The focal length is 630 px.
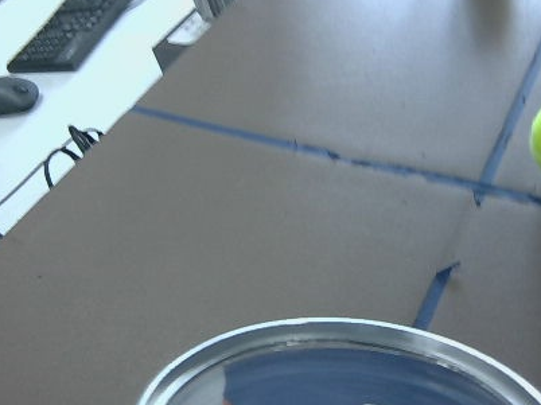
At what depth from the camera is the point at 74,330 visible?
50.4 centimetres

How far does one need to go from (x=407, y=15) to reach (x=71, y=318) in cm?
47.6

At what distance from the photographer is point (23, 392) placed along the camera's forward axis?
0.47 m

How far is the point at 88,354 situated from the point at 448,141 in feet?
1.13

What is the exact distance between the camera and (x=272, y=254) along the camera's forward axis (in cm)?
50.7

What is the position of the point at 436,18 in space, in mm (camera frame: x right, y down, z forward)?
(184, -204, 680)

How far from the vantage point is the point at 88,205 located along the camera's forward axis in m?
0.61

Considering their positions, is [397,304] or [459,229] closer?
[397,304]

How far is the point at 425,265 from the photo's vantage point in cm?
46.1

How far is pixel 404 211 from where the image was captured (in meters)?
0.50

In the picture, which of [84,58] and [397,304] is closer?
[397,304]

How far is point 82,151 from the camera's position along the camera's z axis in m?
0.73

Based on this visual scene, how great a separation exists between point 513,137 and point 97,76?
0.68 metres

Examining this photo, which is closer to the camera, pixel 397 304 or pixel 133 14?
pixel 397 304

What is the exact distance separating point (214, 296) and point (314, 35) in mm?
363

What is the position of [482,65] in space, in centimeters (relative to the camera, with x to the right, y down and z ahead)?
(20.9, -13.5, 60.5)

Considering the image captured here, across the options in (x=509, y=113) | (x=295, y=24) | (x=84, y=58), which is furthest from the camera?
(x=84, y=58)

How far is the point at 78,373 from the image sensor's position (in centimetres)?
47.5

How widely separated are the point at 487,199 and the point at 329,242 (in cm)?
12.9

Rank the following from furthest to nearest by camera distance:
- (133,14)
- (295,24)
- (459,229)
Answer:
(133,14)
(295,24)
(459,229)

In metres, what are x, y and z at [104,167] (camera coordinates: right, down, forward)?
(-0.169, -0.036, 0.642)

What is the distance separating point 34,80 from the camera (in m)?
1.03

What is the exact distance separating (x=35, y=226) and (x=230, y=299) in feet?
0.76
